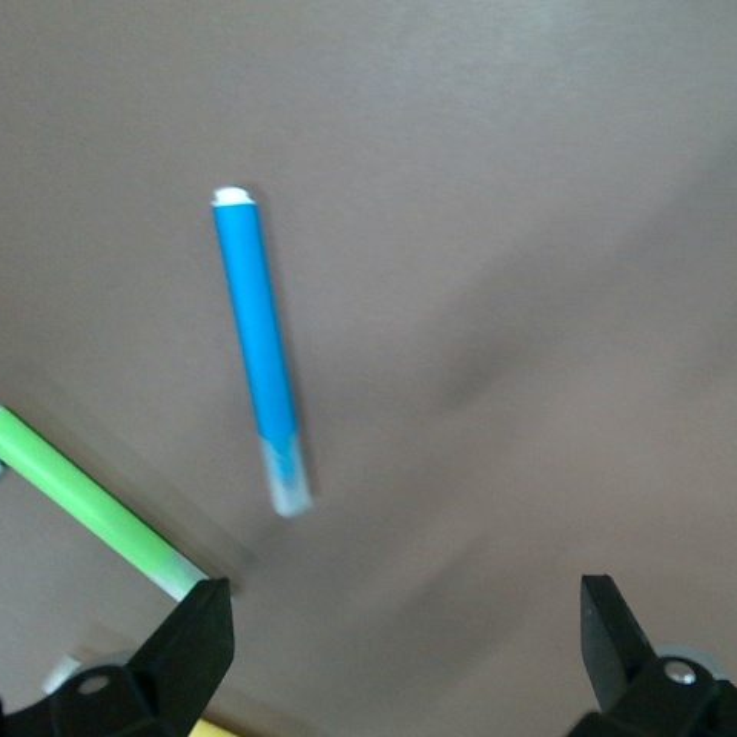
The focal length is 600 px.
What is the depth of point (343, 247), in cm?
23.2
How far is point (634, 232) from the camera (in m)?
0.23
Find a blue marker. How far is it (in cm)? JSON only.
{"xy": [235, 211], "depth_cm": 21.2}
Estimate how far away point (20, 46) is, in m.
0.21
